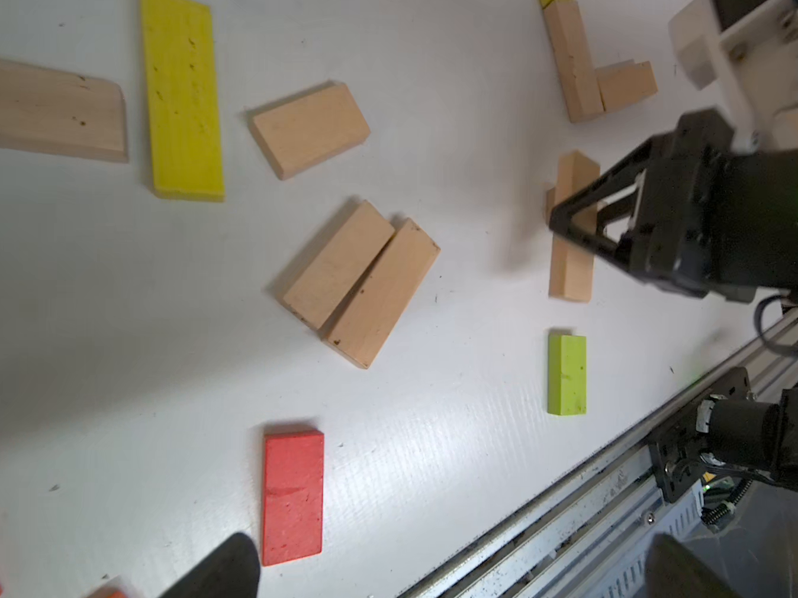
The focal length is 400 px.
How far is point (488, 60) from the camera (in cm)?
29.8
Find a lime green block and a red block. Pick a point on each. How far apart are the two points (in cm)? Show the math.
Lime green block: pixel (567, 348), depth: about 31.2 cm
Red block: pixel (295, 451), depth: about 20.6 cm
Gap in the image plane: about 17.9 cm
Depth gap = 31.2 - 20.6 = 10.6 cm
Straight-line distance = sqrt(gap in the image plane^2 + depth gap^2) = sqrt(17.9^2 + 10.6^2) = 20.8 cm
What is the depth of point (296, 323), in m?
0.221
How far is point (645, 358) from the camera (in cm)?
38.6
